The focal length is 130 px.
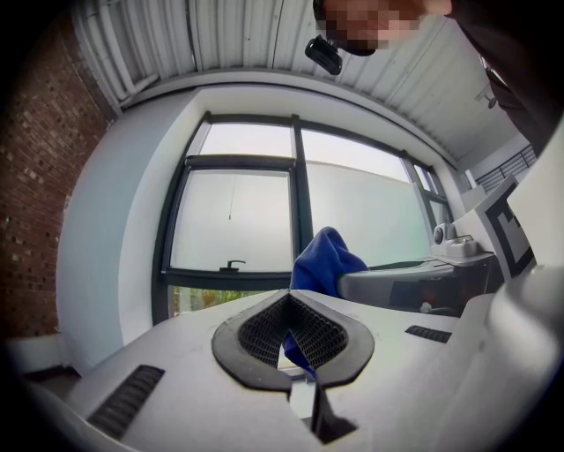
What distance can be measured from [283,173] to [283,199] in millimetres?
237

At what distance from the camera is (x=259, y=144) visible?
107.3 centimetres

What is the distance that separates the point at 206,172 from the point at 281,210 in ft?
2.21

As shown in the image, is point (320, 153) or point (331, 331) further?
point (320, 153)

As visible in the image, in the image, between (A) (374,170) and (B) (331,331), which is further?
(A) (374,170)

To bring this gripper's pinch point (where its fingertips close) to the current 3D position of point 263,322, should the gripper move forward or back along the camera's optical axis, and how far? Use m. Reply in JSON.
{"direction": "back", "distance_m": 0.036}

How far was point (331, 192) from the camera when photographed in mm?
1015

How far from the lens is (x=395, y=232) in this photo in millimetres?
1026

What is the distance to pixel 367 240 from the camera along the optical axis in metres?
0.95

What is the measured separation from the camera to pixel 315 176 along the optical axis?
103.4cm

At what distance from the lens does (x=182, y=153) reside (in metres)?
0.80

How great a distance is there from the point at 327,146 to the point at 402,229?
43.33 inches

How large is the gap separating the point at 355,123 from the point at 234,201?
157.3 cm

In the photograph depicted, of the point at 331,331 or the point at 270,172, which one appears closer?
the point at 331,331

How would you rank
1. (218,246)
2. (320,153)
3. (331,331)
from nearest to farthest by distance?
(331,331) → (218,246) → (320,153)

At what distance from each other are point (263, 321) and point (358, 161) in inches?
60.03

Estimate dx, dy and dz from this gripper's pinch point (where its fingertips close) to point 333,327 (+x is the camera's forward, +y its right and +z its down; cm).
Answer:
(-5.1, 1.8, 0.3)

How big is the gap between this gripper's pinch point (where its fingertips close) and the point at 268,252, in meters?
0.75

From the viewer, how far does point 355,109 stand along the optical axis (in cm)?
105.1

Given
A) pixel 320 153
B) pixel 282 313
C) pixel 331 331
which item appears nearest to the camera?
pixel 331 331

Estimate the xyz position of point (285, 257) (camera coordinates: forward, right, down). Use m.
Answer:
(0.850, -0.001, 0.217)

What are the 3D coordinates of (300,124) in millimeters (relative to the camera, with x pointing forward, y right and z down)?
(1159, 150, -1020)

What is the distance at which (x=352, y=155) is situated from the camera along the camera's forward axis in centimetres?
120.4

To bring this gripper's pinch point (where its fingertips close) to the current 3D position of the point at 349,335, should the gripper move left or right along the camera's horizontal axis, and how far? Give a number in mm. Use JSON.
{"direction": "right", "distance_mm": 22}

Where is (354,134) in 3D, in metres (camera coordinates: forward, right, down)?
(1.318, 0.839, -1.085)

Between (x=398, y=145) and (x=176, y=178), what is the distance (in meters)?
2.57

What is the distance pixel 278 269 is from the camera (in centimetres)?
82.1
